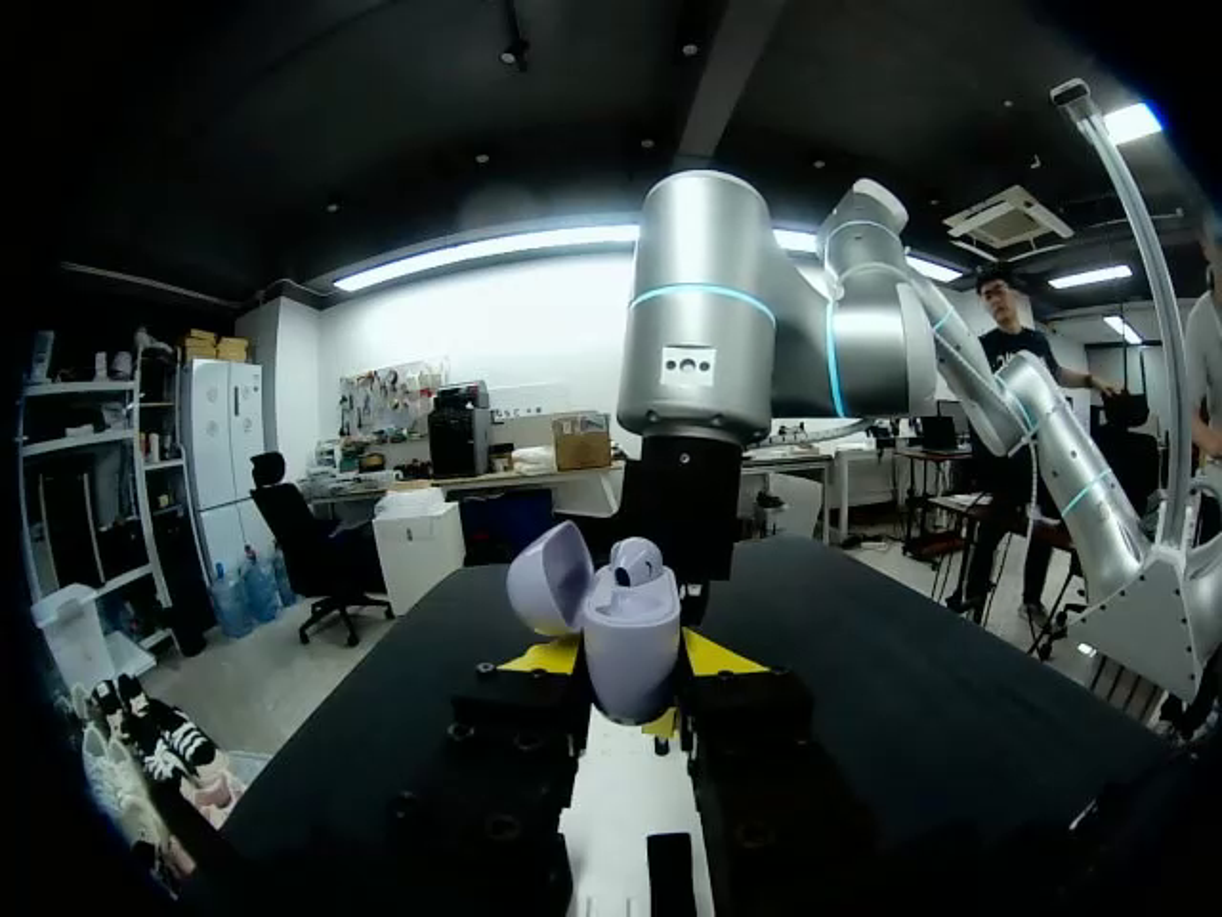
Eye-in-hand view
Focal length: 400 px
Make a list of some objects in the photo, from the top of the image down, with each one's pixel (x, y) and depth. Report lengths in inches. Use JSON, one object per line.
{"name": "black coffee machine", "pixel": [459, 423], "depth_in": 100.2}
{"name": "cardboard box", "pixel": [581, 440], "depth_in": 97.9}
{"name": "white cabinet", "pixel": [417, 551], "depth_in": 76.9}
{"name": "white wireless earbud", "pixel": [634, 560], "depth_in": 4.2}
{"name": "black office chair", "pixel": [325, 566], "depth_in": 65.1}

